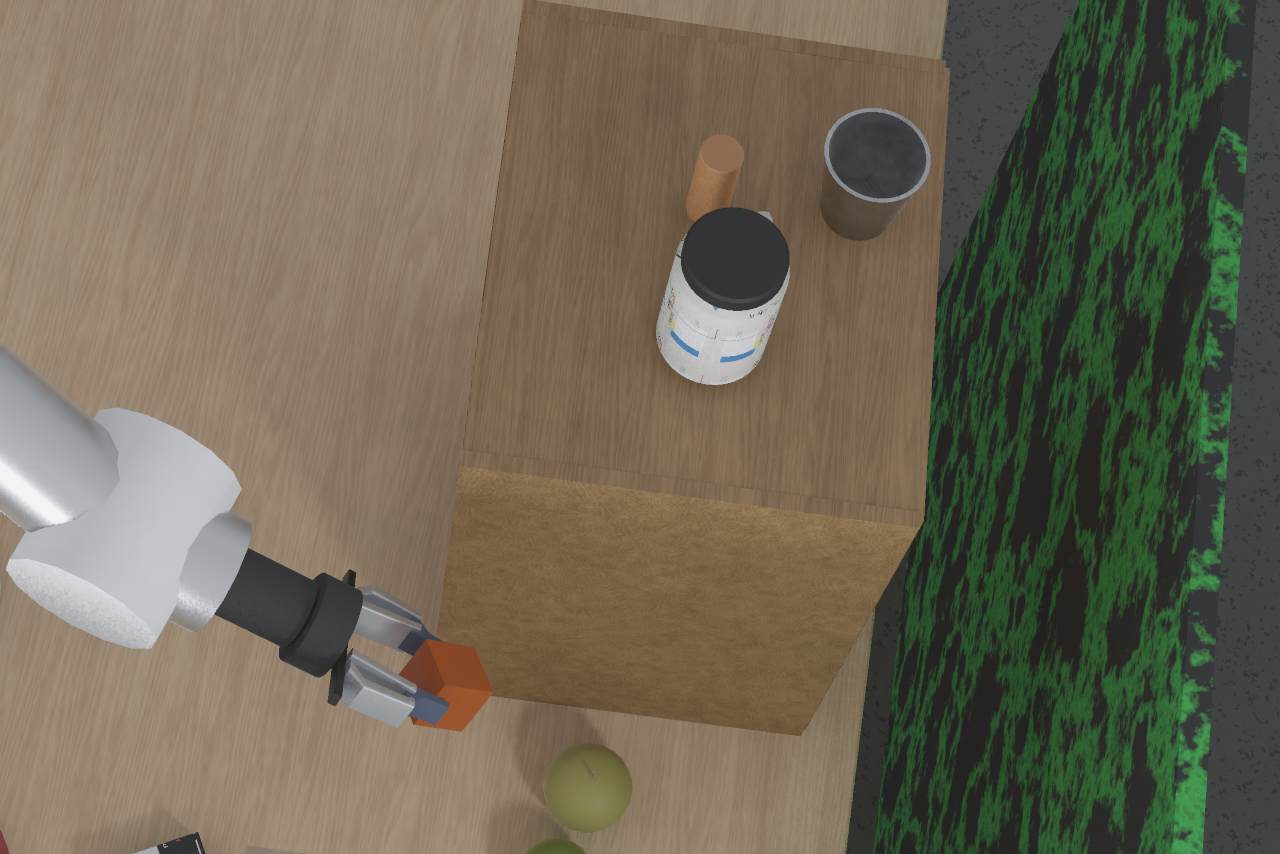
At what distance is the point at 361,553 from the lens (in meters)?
2.245

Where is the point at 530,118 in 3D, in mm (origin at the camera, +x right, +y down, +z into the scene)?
(-77, -217, 1894)

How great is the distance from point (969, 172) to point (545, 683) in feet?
4.460

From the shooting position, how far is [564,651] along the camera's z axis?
2.092 m

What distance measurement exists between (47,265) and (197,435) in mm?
206

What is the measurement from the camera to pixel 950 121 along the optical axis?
335.2cm

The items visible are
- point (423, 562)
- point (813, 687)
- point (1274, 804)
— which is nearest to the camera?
point (813, 687)

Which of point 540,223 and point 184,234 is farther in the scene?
point 184,234

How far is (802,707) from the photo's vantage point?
2.158m

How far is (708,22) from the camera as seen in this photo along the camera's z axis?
2495 millimetres

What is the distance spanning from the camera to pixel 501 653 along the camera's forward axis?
83.09 inches

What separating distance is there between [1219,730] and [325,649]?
1.582 metres

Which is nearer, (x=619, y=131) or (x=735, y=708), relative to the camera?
(x=619, y=131)

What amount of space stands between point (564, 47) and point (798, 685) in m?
0.540

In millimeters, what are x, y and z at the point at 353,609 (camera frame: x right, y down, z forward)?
(-188, 119, 1763)

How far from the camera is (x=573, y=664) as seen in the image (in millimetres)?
2118

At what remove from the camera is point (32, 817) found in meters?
2.124
